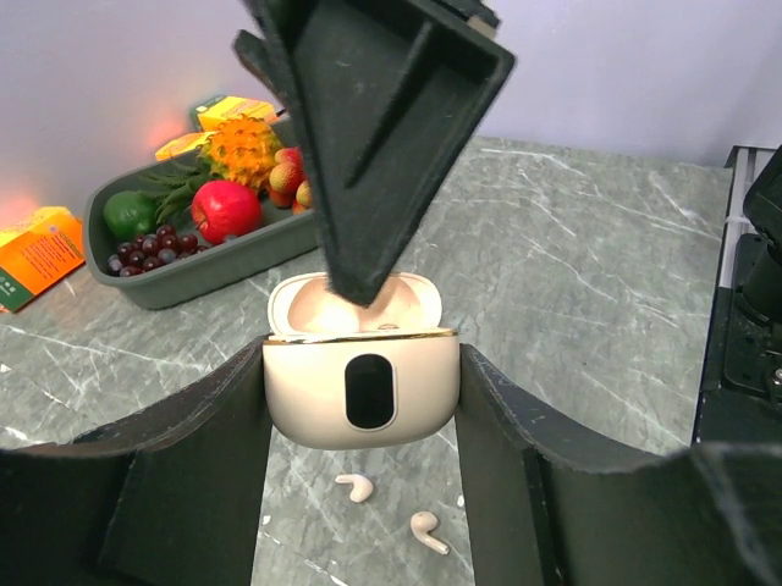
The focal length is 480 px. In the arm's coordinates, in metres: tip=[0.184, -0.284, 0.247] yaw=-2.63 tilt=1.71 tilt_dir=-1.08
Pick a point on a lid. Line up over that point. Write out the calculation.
Lid: at (302, 304)
Where the gripper would land: (370, 352)
Gap right in the picture ≈ -0.019 m
Gap up in the picture ≈ 0.006 m
Picture right, in the arm's axes = (cos(yaw), sin(yaw)) = (cos(-2.63), sin(-2.63)) = (-0.872, -0.490)
Picture up, in the arm's axes = (-sin(yaw), cos(yaw)) = (0.490, -0.872)
Move = gap right × picture right + gap up × picture up = -0.019 × (-0.872, -0.490) + 0.006 × (0.490, -0.872) = (0.020, 0.004) m
New position = tip + move = (0.184, -0.284) + (0.020, 0.004) = (0.204, -0.280) m
Length of the move = √(0.020² + 0.004²) = 0.02040 m
Lined up before moving (within 0.02 m)? 0.02040 ≥ 0.02, so no
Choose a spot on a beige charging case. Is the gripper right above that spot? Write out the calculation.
Beige charging case: at (359, 377)
Where the gripper would land: (370, 352)
Gap right in the picture ≈ 0.001 m
Gap up in the picture ≈ -0.023 m
Picture right, in the arm's axes = (cos(yaw), sin(yaw)) = (cos(-2.63), sin(-2.63)) = (-0.872, -0.490)
Picture up, in the arm's axes = (-sin(yaw), cos(yaw)) = (0.490, -0.872)
Move = gap right × picture right + gap up × picture up = 0.001 × (-0.872, -0.490) + (-0.023) × (0.490, -0.872) = (-0.012, 0.020) m
New position = tip + move = (0.184, -0.284) + (-0.012, 0.020) = (0.172, -0.264) m
Length of the move = √((-0.012)² + 0.020²) = 0.023 m
Lined up (within 0.02 m)? 0.023 ≥ 0.02, so no
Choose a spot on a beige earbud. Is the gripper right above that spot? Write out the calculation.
Beige earbud: at (424, 521)
Where the gripper would land: (370, 352)
Gap right in the picture ≈ 0.000 m
Gap up in the picture ≈ 0.038 m, after correcting for the viewing angle (in raw pixels, the point is below the landing spot)
Picture right, in the arm's axes = (cos(yaw), sin(yaw)) = (cos(-2.63), sin(-2.63)) = (-0.872, -0.490)
Picture up, in the arm's axes = (-sin(yaw), cos(yaw)) = (0.490, -0.872)
Move = gap right × picture right + gap up × picture up = 0.000 × (-0.872, -0.490) + 0.038 × (0.490, -0.872) = (0.019, -0.033) m
New position = tip + move = (0.184, -0.284) + (0.019, -0.033) = (0.203, -0.317) m
Length of the move = √(0.019² + (-0.033)²) = 0.038 m
Lined up (within 0.02 m)? 0.038 ≥ 0.02, so no
